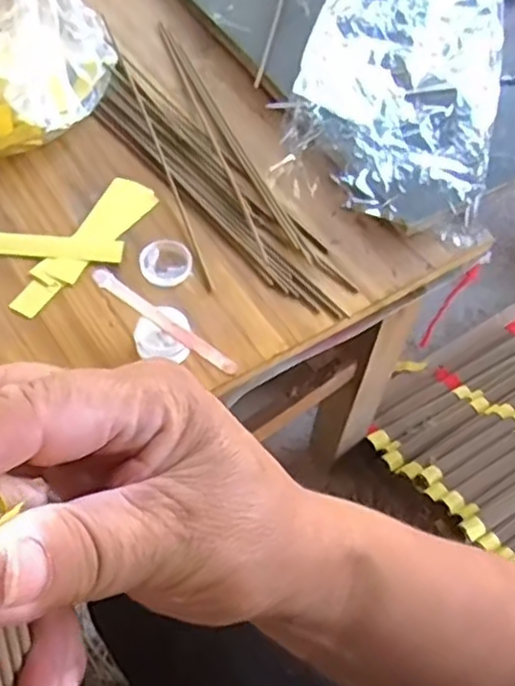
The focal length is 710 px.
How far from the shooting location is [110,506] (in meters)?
0.164

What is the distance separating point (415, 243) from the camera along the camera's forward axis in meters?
0.565

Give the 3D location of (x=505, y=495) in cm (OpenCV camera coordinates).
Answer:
(28.3, 17.3, 80.3)

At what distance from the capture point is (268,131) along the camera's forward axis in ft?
2.005

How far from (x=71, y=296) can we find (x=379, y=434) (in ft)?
1.608

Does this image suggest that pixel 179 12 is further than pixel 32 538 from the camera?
Yes

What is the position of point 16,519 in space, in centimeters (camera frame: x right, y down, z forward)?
(-4.8, 3.6, 14.3)

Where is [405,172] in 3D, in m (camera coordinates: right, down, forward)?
(0.120, -0.137, 0.580)

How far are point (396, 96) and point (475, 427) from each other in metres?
0.422

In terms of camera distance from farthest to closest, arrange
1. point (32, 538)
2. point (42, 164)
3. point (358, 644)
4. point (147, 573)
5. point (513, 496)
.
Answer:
point (513, 496) > point (42, 164) > point (358, 644) > point (147, 573) > point (32, 538)

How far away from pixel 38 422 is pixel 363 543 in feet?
0.369

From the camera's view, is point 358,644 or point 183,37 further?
point 183,37

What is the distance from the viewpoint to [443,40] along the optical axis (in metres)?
0.665

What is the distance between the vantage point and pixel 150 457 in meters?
0.176

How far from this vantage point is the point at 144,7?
2.321ft

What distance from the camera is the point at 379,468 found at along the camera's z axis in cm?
88.9

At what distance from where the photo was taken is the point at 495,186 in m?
0.581

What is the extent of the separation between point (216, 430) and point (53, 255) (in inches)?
14.94

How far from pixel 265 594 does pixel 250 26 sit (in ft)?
1.988

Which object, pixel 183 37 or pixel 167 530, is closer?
pixel 167 530

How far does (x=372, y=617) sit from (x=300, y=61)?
514mm

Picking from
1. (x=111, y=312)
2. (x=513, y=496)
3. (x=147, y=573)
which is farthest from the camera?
(x=513, y=496)

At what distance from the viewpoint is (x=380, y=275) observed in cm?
54.5
